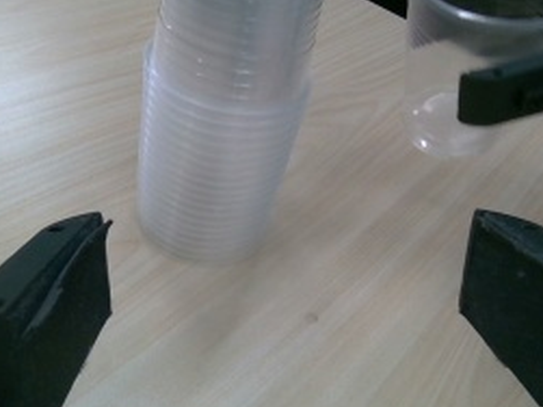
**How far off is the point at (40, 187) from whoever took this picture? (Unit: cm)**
24.3 centimetres

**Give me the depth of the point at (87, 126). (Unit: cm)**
28.7 centimetres

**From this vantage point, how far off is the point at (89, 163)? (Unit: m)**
0.265 metres

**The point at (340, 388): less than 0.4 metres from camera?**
yes

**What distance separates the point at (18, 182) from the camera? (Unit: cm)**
24.2 centimetres

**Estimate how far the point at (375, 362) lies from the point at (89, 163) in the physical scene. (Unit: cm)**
18.6 centimetres

